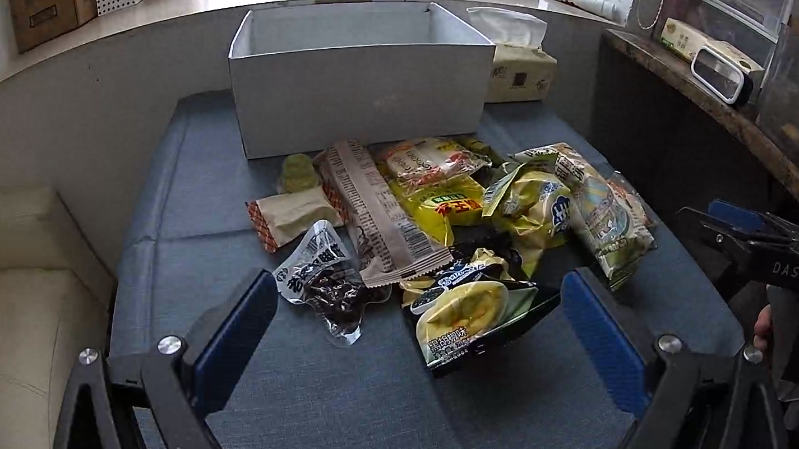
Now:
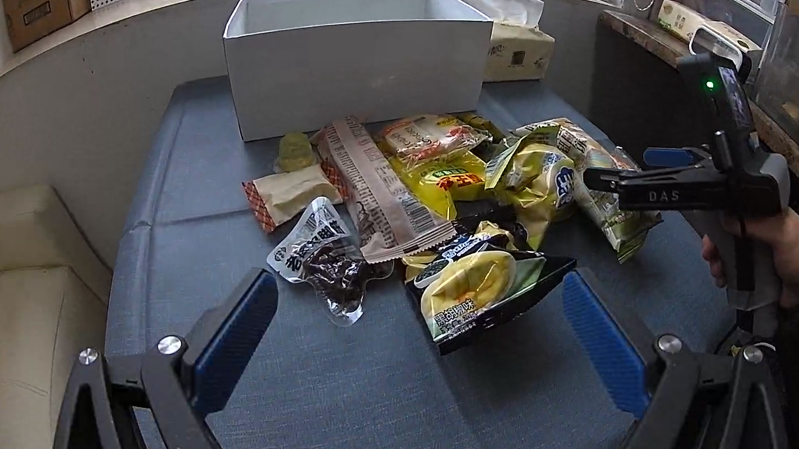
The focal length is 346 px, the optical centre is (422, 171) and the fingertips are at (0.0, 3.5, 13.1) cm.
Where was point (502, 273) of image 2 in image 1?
[495, 303]
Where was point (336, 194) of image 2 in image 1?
[337, 216]
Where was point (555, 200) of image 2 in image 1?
[551, 229]
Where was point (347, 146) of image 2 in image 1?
[349, 169]
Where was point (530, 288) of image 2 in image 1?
[522, 317]
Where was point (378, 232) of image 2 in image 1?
[377, 257]
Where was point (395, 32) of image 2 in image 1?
[398, 55]
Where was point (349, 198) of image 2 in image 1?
[350, 221]
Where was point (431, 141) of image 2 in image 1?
[431, 166]
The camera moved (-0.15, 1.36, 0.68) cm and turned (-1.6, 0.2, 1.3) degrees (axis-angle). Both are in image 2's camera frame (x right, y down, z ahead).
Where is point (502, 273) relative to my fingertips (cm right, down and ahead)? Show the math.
In image 1: (495, 303)
Lens distortion: too large to triangulate
Depth ≈ 19.0 cm
Right of the camera ≈ 4.6 cm
Down from the camera ≈ 5.9 cm
Offset = (right, down, depth) - fingertips = (4.6, 5.9, 19.0) - (0.0, 3.5, 13.1) = (4.6, 2.4, 5.9) cm
Between the fingers? no
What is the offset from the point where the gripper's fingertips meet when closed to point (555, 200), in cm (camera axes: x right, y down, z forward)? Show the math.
In image 1: (551, 229)
Lens distortion: too large to triangulate
Depth ≈ 25.0 cm
Right of the camera ≈ 10.2 cm
Down from the camera ≈ 2.2 cm
Offset = (right, down, depth) - fingertips = (10.2, 2.2, 25.0) - (0.0, 3.5, 13.1) = (10.2, -1.3, 11.9) cm
Between the fingers? no
